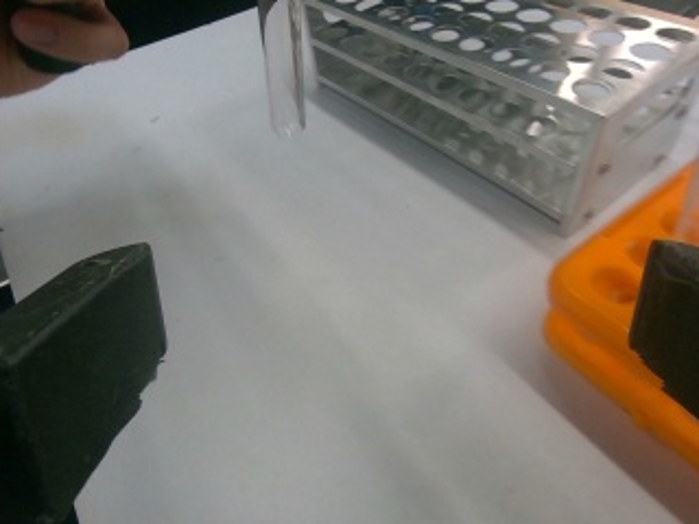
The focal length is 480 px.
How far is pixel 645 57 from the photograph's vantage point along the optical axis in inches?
8.87

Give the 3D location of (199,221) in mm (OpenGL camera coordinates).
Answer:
(-92, 25, -295)

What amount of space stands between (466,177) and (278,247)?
0.408ft

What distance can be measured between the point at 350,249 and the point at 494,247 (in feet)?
0.257

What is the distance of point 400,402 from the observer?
0.660 feet

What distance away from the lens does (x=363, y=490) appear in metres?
0.179

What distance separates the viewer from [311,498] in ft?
0.589

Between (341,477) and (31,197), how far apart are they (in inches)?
11.42

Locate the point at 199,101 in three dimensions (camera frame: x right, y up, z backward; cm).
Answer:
(-12.4, 13.3, -39.6)

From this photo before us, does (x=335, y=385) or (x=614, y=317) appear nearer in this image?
(x=614, y=317)

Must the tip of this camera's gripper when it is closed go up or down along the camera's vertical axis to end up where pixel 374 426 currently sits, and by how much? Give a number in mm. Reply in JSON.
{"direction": "down", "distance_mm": 62}

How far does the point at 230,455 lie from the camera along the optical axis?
0.194m

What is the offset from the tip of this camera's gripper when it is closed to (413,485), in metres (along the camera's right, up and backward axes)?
(0.013, -0.078, -0.066)

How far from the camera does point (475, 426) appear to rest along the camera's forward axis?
19.1 centimetres

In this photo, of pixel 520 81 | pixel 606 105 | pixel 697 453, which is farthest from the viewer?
pixel 520 81

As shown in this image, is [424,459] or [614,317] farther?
[424,459]

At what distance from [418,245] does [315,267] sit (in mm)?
58

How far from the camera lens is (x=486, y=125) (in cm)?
26.0

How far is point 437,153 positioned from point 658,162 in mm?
133

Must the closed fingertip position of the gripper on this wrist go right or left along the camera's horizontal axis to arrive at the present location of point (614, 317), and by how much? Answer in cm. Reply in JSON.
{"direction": "right", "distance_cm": 8.1}

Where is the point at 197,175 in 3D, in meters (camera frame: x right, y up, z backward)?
(-0.103, 0.059, -0.327)

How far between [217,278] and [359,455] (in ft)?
0.410

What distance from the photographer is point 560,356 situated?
19.5cm

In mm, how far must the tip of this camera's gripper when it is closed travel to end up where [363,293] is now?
132

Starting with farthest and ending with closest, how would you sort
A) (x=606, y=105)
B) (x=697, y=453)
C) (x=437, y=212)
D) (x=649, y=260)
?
(x=437, y=212)
(x=606, y=105)
(x=697, y=453)
(x=649, y=260)

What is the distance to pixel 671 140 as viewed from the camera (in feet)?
0.886

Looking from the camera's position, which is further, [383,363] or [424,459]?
[383,363]
